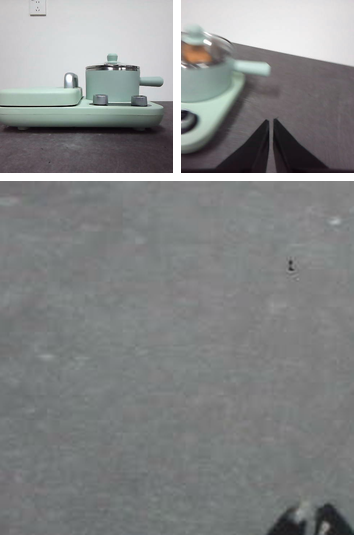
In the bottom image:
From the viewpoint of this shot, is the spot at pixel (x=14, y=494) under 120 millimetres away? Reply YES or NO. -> NO
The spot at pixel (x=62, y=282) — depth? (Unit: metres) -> Roughly 0.436 metres from the viewpoint.
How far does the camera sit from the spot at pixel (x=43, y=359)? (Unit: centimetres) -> Close to 37.0 centimetres.
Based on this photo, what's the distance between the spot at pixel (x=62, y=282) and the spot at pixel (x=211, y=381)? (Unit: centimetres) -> roughly 13.1 centimetres
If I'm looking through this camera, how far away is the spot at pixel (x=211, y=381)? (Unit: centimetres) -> I'd estimate 35.0 centimetres.
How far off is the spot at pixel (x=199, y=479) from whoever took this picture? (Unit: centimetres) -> Approximately 29.5 centimetres.
